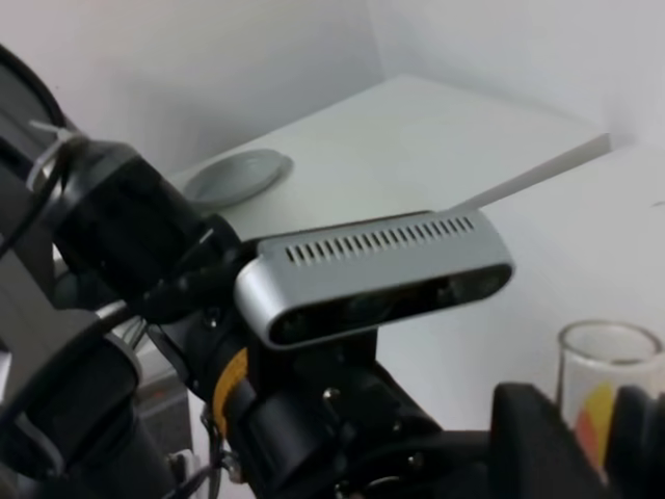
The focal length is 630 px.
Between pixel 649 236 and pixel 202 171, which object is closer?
pixel 649 236

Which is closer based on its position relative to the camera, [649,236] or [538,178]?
[649,236]

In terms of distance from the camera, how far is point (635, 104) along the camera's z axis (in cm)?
69.0

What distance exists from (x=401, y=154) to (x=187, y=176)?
1.343 ft

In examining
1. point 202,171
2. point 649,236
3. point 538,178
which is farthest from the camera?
point 202,171

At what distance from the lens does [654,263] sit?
510mm

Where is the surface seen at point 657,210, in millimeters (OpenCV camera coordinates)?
(296, -51, 563)

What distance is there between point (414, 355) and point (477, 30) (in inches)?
24.40

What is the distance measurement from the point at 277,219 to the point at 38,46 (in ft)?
1.87

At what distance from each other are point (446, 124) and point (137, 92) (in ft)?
1.90

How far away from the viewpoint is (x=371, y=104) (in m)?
1.07

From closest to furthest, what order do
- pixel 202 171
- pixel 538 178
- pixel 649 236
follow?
pixel 649 236, pixel 538 178, pixel 202 171

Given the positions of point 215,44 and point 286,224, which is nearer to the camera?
point 286,224

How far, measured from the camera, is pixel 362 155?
0.92 meters

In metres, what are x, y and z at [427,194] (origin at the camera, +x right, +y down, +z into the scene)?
(0.126, -0.087, 0.750)

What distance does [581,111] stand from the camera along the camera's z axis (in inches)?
31.16

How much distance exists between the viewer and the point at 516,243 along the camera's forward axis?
59.6 cm

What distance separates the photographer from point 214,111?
47.35 inches

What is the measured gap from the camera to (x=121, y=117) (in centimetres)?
116.3

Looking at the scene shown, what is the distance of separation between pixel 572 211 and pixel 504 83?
0.40m

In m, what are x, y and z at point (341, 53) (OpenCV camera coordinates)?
(0.039, -0.413, 1.222)

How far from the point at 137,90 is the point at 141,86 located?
1.1cm

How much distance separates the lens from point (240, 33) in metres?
1.15
